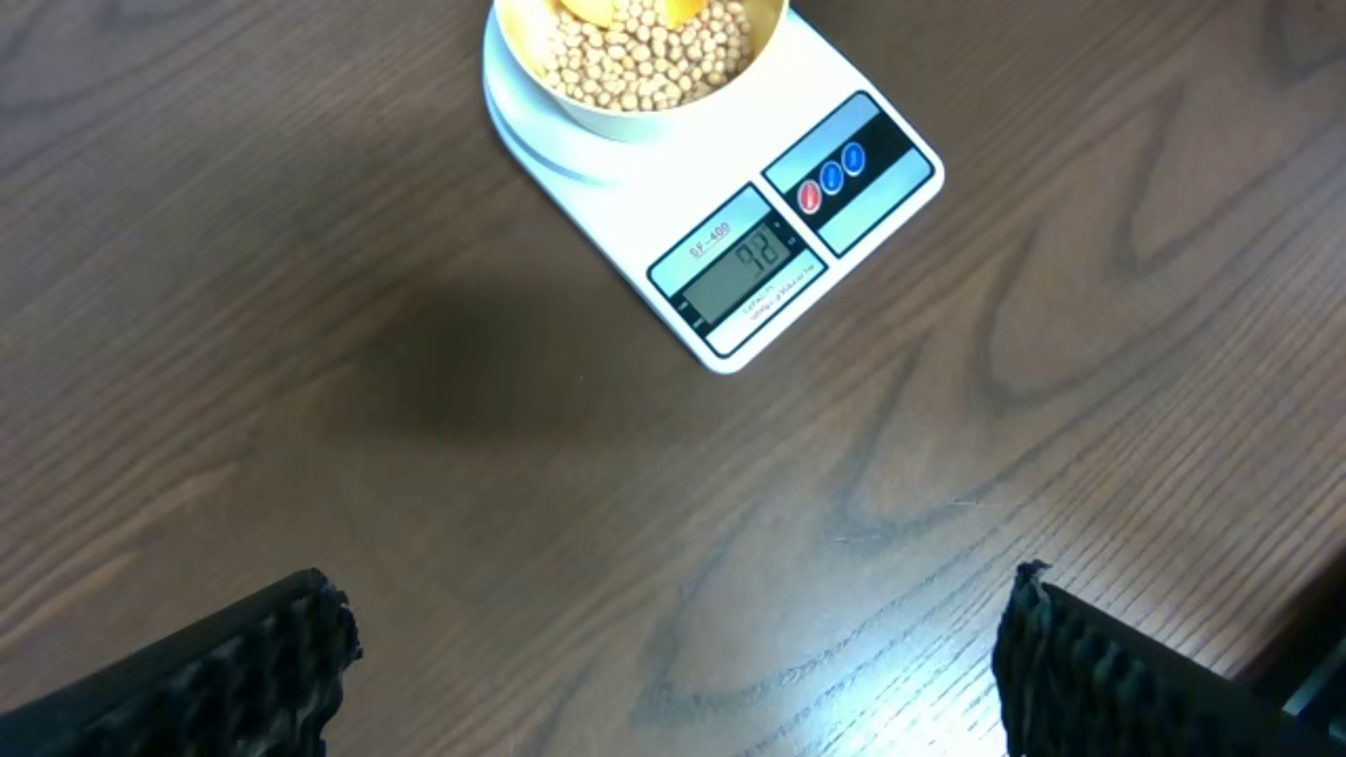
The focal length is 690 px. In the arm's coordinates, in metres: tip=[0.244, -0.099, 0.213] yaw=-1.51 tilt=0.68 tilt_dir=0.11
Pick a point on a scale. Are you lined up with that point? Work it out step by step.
Scale: pixel (737, 211)
Spot straight below the gripper: (693, 560)
Error right in the image ~ 0.021 m
Error up in the image ~ 0.160 m
Image right, in the arm's axes = (cos(yaw), sin(yaw)) = (cos(-1.51), sin(-1.51)) = (0.061, -0.998)
Image up, in the arm's axes = (-sin(yaw), cos(yaw)) = (0.998, 0.061)
Move = error right * image right + error up * image up = 0.021 * (0.061, -0.998) + 0.160 * (0.998, 0.061) = (0.161, -0.011) m
New position = tip + move = (0.244, -0.099) + (0.161, -0.011) = (0.405, -0.110) m
Distance to move = sqrt(0.161**2 + (-0.011)**2) = 0.161 m
Lined up (within 0.02 m)? 0.161 >= 0.02, so no
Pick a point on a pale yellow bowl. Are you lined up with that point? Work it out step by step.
Pale yellow bowl: pixel (642, 123)
Spot straight below the gripper: (693, 560)
Error right in the image ~ -0.021 m
Error up in the image ~ 0.181 m
Image right, in the arm's axes = (cos(yaw), sin(yaw)) = (cos(-1.51), sin(-1.51)) = (0.061, -0.998)
Image up, in the arm's axes = (-sin(yaw), cos(yaw)) = (0.998, 0.061)
Move = error right * image right + error up * image up = -0.021 * (0.061, -0.998) + 0.181 * (0.998, 0.061) = (0.179, 0.032) m
New position = tip + move = (0.244, -0.099) + (0.179, 0.032) = (0.423, -0.067) m
Distance to move = sqrt(0.179**2 + 0.032**2) = 0.182 m
Lined up (within 0.02 m)? 0.182 >= 0.02, so no
